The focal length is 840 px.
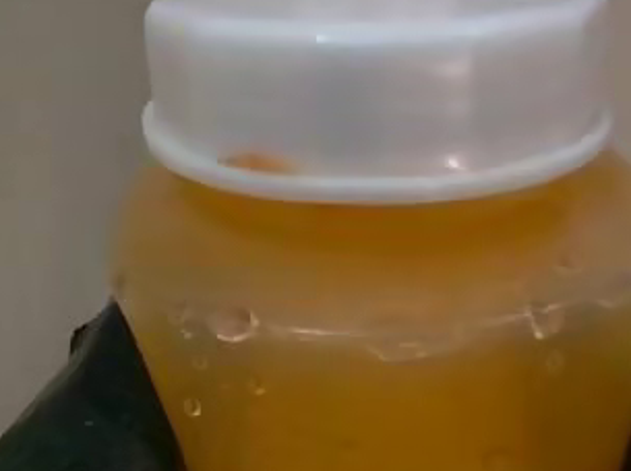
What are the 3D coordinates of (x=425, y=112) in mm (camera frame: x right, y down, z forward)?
(8, -9, 58)

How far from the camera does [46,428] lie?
0.201 ft

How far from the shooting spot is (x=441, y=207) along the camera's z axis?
0.192 ft

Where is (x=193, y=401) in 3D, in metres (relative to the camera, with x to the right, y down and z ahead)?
(-0.009, 0.012, 0.061)

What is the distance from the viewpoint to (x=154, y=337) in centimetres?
6.2

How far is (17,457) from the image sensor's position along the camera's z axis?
0.060 m

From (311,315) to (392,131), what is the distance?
0.54 inches

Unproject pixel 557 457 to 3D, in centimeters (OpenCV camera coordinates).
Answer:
(1.8, 1.6, 6.2)

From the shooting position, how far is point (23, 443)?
2.41 inches

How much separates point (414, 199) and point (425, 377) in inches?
0.47

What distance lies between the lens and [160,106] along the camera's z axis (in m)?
0.065

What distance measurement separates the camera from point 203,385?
60 mm

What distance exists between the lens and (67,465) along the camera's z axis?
0.059 m

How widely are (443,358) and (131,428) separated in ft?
0.076

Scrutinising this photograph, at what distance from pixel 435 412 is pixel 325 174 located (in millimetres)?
18

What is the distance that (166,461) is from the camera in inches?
2.40
